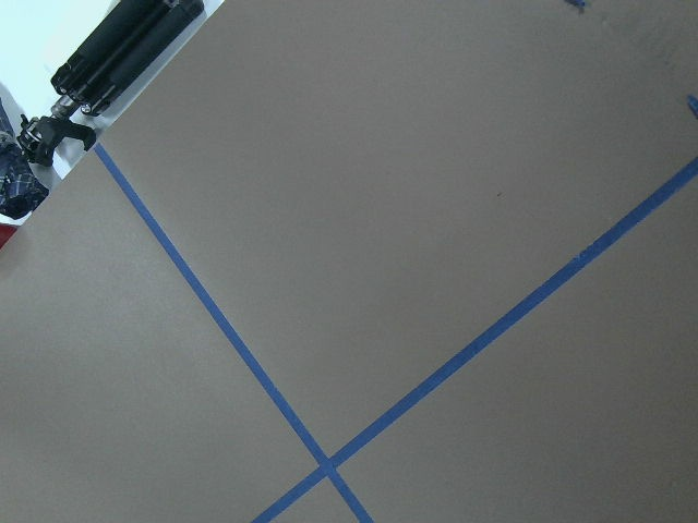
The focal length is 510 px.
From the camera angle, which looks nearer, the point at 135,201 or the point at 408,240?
the point at 408,240

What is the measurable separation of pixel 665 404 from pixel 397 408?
0.20 m

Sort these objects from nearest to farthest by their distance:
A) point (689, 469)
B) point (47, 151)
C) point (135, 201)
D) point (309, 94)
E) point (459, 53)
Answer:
point (689, 469)
point (459, 53)
point (309, 94)
point (135, 201)
point (47, 151)

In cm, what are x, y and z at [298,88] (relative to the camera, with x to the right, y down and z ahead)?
(-4.6, -15.9, 45.8)

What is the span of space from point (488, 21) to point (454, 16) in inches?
1.11

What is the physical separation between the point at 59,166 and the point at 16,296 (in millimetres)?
193

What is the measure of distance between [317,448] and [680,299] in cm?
30.6

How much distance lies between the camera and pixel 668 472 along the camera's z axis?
14.21 inches

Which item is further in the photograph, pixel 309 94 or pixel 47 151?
pixel 47 151

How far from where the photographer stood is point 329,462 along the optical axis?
0.43m

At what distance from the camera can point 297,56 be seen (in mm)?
460

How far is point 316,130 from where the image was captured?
1.480 ft

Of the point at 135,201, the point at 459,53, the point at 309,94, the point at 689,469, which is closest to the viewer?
the point at 689,469

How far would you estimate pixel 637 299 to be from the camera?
0.37 m

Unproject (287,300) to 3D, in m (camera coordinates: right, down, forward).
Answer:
(-0.055, 0.032, 0.451)

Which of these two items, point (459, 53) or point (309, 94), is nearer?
point (459, 53)

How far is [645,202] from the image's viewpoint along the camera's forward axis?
0.37 metres

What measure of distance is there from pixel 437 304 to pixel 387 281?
4.6 centimetres

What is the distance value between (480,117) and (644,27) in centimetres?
13.3

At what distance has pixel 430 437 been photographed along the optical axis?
16.15 inches

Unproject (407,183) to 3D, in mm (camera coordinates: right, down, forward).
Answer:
(48, -68, 425)

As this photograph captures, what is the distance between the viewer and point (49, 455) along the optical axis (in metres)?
0.52

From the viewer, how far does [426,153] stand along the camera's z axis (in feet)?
1.38
